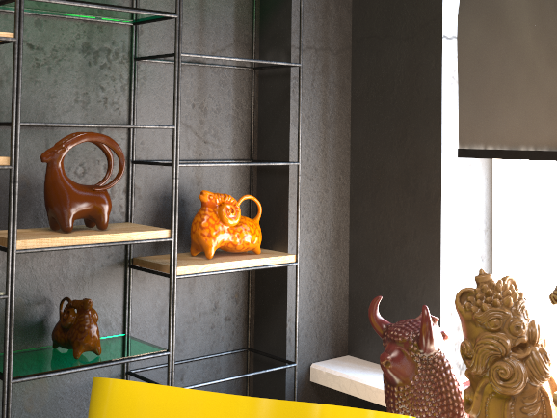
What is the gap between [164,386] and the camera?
66.7 inches

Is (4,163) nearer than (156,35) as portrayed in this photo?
Yes

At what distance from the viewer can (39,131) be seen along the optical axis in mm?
2592

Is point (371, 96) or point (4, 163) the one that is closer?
point (4, 163)

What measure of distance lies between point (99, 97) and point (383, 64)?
3.31 feet

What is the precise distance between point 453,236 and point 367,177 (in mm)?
398

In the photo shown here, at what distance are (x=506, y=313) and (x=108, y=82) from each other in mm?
1468

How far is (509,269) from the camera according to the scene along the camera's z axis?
119 inches

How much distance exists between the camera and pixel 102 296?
109 inches

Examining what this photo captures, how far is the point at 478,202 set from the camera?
2976mm

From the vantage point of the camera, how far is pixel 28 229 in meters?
2.58

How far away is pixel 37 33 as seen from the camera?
256 cm

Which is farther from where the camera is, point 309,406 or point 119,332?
point 119,332

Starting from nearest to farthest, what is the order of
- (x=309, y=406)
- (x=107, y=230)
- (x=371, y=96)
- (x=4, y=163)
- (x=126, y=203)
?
(x=309, y=406) → (x=4, y=163) → (x=107, y=230) → (x=126, y=203) → (x=371, y=96)

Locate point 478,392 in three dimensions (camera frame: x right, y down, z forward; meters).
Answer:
(0.45, 0.40, 1.96)

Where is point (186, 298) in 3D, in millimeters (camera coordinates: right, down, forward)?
(-312, 300, 2983)

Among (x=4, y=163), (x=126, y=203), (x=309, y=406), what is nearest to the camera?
(x=309, y=406)

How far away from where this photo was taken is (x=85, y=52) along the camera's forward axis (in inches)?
105

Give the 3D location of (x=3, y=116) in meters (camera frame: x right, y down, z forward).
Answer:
(-0.81, -0.27, 2.52)

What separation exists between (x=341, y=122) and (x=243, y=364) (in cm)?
94

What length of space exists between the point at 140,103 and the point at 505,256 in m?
1.37

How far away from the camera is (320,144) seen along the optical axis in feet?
10.1

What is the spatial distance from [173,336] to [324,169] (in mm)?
841
